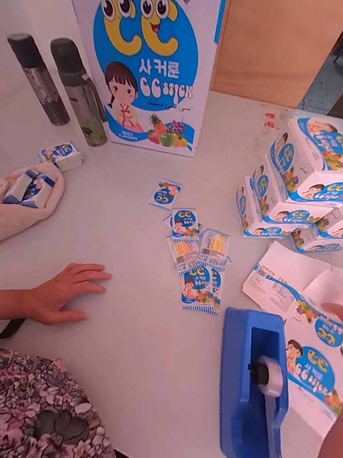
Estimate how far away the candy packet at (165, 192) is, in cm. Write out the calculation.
Opposite edges: (172, 180), (158, 207)
Actual size ≈ 8.6 cm
Apparent size = √((172 - 158)² + (207 - 180)²) = 30 px
Focal length ≈ 180 px
Depth = focal length · actual size / apparent size = 180 · 8.6 / 30 = 51.6 cm
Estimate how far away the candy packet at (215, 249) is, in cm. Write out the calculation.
Opposite edges: (215, 229), (215, 268)
Actual size ≈ 9.2 cm
Apparent size = 268 - 229 = 39 px
Depth = focal length · actual size / apparent size = 180 · 9.2 / 39 = 42.5 cm
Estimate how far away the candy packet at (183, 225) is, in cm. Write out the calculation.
Opposite edges: (185, 208), (185, 239)
Actual size ≈ 8.0 cm
Apparent size = 239 - 208 = 31 px
Depth = focal length · actual size / apparent size = 180 · 8.0 / 31 = 46.5 cm
